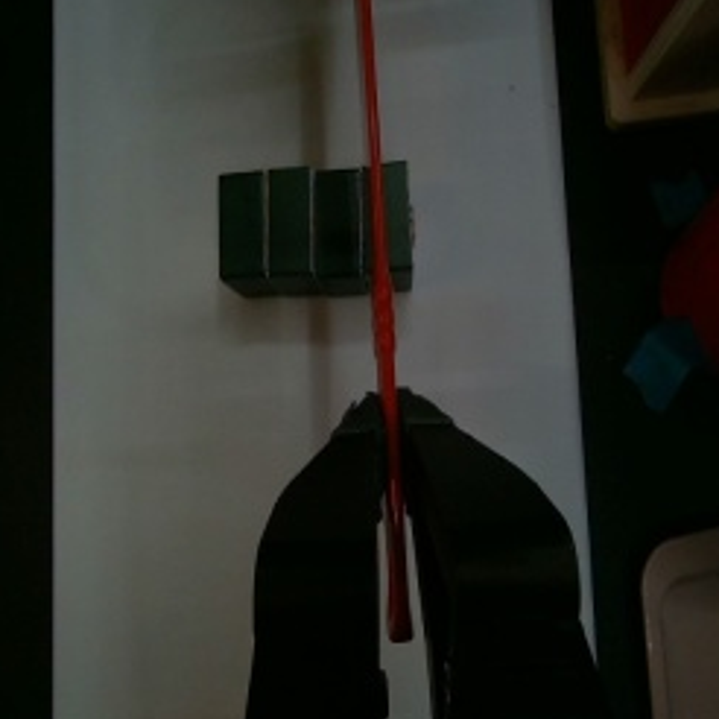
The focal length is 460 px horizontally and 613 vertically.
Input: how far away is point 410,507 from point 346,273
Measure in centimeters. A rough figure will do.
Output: Approximately 11 centimeters.
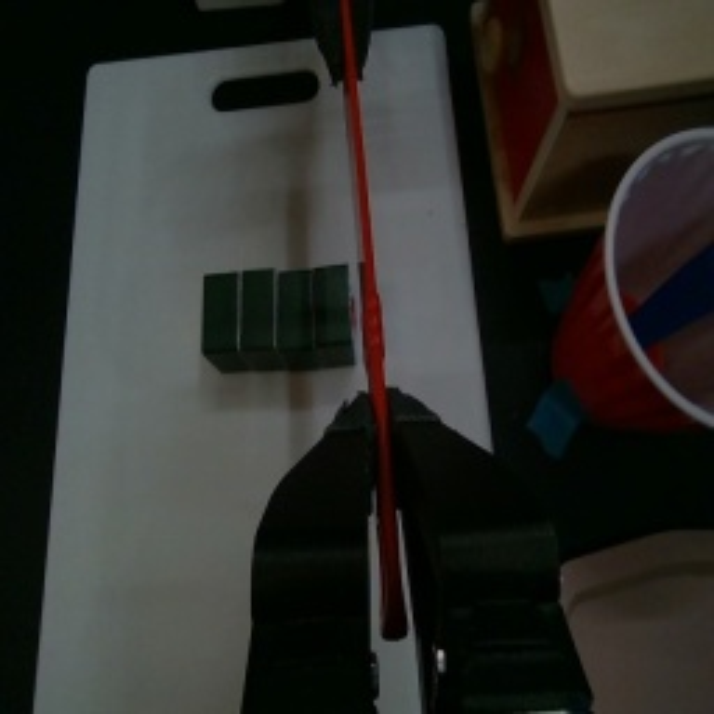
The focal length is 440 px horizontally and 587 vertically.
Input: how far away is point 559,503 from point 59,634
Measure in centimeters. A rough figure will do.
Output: Approximately 30 centimeters.
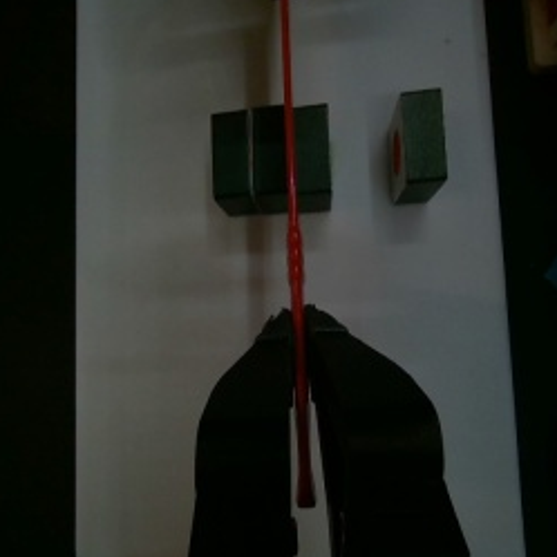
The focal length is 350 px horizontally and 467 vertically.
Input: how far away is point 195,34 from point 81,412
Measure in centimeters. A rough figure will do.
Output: Approximately 20 centimeters.
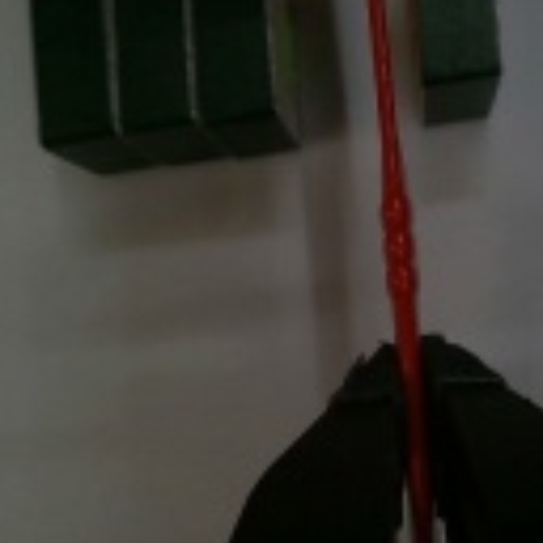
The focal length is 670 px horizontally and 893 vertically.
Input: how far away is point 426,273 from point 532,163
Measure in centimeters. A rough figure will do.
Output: Approximately 4 centimeters.
